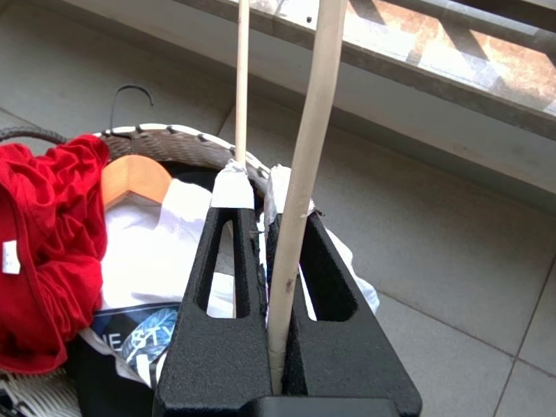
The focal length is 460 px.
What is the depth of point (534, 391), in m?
0.655
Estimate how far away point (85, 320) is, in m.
0.427
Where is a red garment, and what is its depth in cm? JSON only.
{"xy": [11, 315], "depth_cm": 39.0}
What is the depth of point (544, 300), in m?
0.683
